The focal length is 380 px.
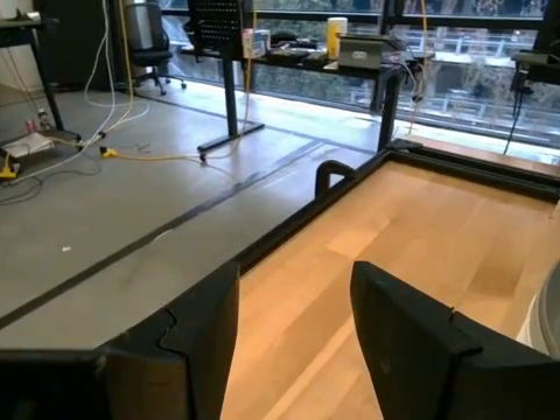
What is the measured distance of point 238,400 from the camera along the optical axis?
35.0 cm

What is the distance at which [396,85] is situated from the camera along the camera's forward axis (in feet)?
6.375

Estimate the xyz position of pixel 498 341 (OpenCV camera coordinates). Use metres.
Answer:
(0.036, 0.022, 0.064)

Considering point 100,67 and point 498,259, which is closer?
point 498,259

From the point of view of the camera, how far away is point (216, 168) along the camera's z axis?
8.078 ft

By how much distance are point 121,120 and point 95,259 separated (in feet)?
5.992

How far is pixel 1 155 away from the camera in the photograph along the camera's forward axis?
2.286 m

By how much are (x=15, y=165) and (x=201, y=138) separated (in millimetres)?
1233

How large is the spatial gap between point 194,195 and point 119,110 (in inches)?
67.83

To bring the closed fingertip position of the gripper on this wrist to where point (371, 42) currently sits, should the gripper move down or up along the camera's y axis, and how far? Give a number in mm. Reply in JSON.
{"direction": "up", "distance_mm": 773}

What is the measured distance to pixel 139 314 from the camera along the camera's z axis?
4.659 feet

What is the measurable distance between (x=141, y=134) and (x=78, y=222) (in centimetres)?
117.5

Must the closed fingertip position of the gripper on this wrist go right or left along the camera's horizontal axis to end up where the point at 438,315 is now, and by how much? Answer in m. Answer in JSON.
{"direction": "right", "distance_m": 0.025}

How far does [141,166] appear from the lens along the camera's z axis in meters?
2.476

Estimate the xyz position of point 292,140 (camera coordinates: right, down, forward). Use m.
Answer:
(0.087, -0.516, 2.827)

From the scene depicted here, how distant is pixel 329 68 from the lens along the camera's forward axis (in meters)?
1.854

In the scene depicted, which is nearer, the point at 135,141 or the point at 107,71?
the point at 135,141

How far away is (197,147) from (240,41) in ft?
2.806

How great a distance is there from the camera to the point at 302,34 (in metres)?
3.148

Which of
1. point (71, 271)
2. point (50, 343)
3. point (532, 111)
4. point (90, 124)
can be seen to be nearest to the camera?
point (50, 343)

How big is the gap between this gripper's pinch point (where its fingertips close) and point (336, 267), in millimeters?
412

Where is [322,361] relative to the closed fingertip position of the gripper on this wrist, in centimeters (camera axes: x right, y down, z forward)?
(3.8, 13.5, 27.7)

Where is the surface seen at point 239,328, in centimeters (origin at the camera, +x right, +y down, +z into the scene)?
(-4.6, 13.3, 42.3)

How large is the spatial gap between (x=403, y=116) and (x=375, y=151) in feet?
1.506

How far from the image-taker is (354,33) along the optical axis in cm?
180.3

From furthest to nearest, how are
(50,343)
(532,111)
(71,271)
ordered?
(532,111), (71,271), (50,343)

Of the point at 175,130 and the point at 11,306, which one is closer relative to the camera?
the point at 11,306
